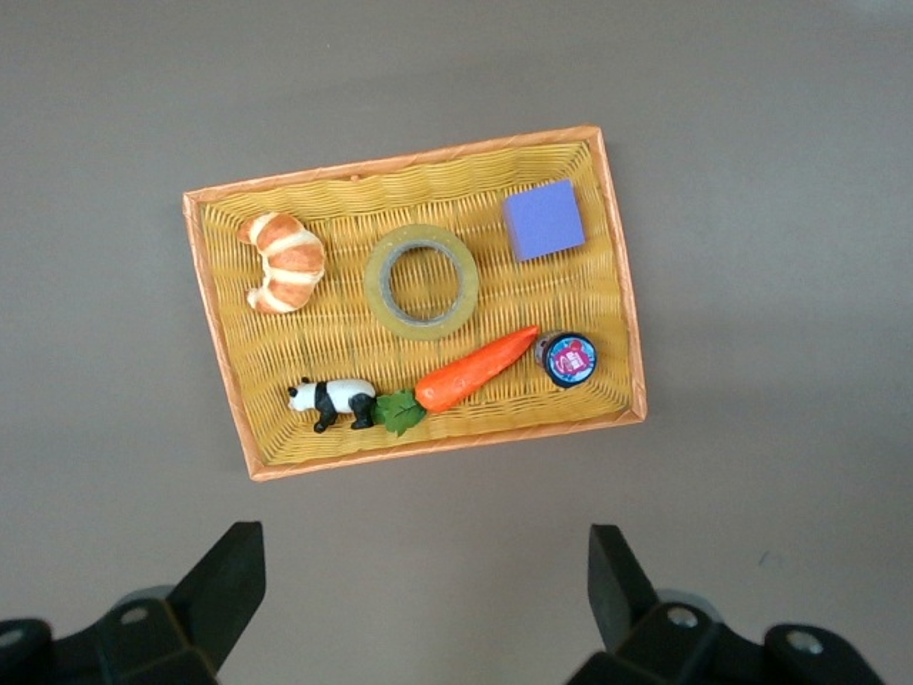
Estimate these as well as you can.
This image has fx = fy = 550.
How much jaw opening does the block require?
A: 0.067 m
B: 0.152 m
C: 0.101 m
A
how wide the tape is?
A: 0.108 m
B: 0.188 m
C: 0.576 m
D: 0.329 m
A
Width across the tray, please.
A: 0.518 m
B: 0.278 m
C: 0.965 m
B
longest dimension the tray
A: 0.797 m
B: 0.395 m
B
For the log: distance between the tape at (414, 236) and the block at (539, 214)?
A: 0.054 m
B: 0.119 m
B
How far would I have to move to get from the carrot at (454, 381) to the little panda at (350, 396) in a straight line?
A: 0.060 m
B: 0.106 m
B
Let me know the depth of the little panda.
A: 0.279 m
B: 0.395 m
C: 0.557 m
C
